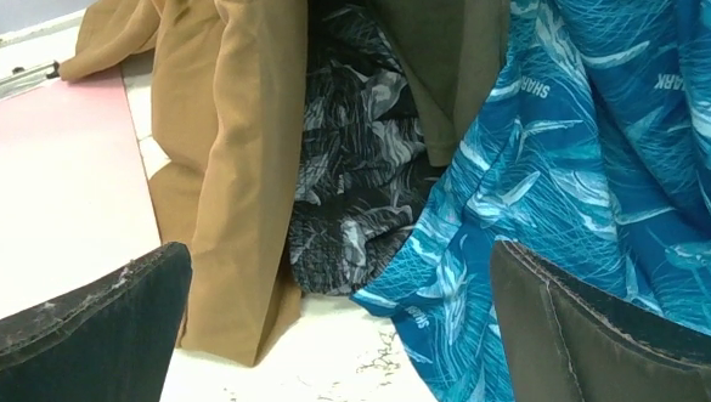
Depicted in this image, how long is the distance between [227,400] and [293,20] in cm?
26.2

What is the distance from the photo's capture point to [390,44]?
1.305 feet

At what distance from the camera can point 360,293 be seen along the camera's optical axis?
36.5cm

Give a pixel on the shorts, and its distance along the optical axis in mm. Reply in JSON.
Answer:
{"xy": [675, 131], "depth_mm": 311}

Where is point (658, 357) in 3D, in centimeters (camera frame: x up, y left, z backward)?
(-2.0, -3.9, -6.7)

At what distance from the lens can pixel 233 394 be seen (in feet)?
1.237

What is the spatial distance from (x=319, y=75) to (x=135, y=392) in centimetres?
32.3

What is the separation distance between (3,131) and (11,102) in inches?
1.65

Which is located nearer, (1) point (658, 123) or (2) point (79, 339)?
(2) point (79, 339)

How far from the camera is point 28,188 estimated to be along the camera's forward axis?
19.71 inches

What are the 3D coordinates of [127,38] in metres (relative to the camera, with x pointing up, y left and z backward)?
(0.159, 0.223, -0.511)

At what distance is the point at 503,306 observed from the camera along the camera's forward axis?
0.135 metres

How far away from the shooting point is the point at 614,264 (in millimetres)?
332

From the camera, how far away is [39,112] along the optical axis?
55.5cm

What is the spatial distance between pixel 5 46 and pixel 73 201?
306mm

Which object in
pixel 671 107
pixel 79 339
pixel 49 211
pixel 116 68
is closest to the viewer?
pixel 79 339

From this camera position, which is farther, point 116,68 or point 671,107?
point 116,68

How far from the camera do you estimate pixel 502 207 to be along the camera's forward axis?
1.168 ft
